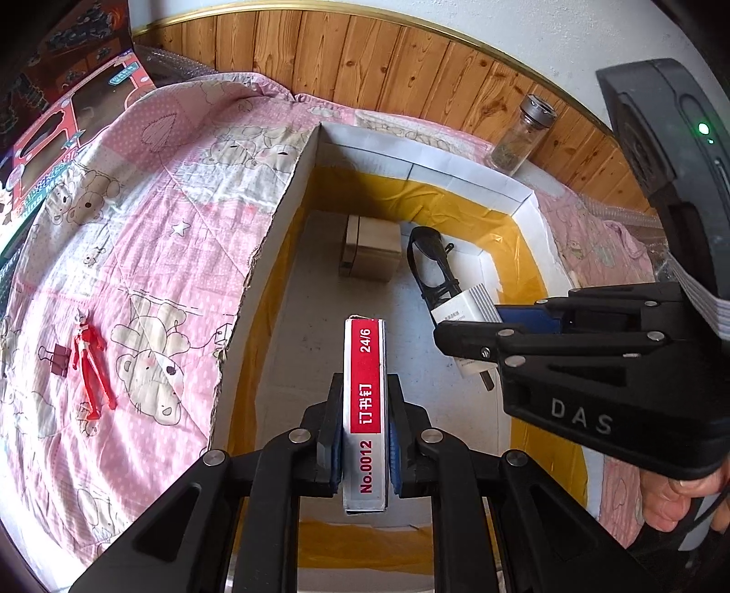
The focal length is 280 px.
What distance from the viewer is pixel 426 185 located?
0.825 ft

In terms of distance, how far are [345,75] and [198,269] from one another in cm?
46.5

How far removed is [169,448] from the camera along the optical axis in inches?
6.61

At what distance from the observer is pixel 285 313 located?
244 millimetres

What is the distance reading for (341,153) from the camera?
0.741 feet

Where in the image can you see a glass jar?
(524, 132)

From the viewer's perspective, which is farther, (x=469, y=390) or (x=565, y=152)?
(x=565, y=152)

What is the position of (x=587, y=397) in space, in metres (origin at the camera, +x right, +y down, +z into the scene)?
(0.051, 0.020, 0.047)

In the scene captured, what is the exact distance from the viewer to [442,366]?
25.6 centimetres

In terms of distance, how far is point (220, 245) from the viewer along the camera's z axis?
26.3 centimetres

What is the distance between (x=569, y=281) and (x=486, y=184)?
0.404 feet

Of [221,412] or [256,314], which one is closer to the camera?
[221,412]

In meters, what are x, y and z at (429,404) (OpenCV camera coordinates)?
(0.058, 0.086, 0.237)

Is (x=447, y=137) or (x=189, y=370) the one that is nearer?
(x=189, y=370)

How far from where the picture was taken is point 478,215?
27.5 cm

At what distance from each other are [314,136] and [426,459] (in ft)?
0.752

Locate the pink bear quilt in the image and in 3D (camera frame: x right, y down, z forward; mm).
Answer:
(136, 227), at (-279, -99, 247)

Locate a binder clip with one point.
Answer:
(57,360)

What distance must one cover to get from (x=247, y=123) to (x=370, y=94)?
0.250m

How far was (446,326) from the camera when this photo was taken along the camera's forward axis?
0.457ft
